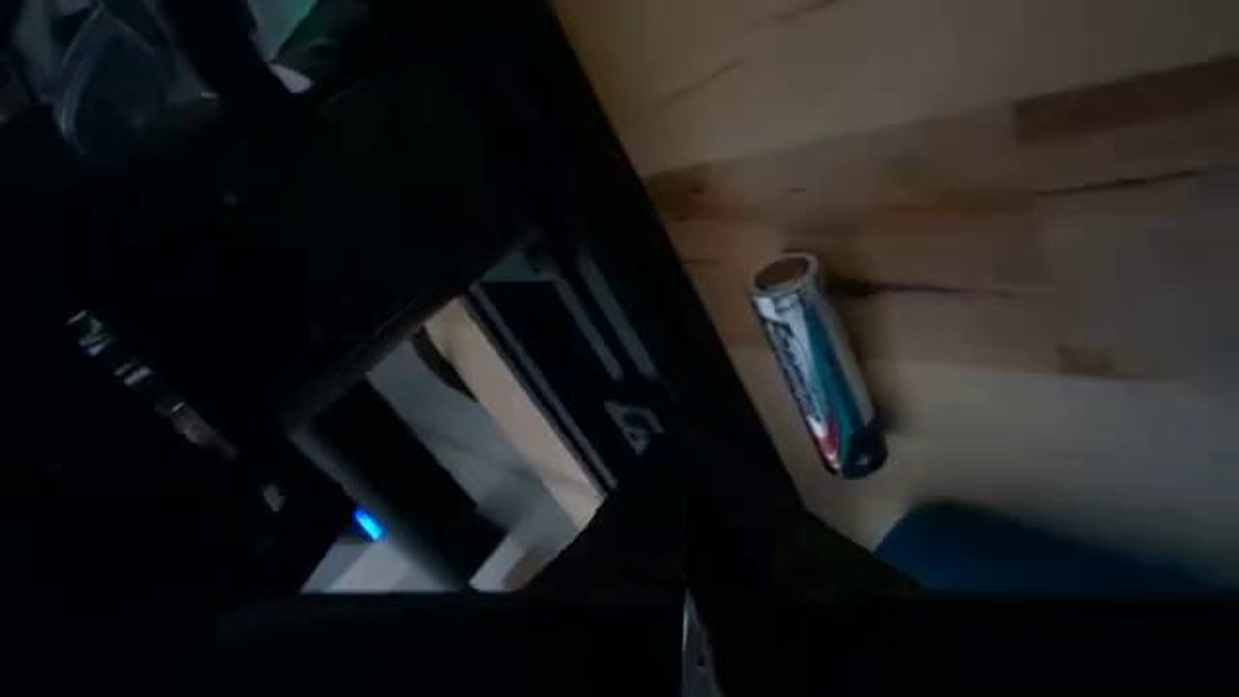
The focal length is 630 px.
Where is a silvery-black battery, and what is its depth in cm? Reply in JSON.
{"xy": [798, 318], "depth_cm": 11.3}
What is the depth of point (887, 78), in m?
0.08
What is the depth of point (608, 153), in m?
0.12
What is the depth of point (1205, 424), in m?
0.09
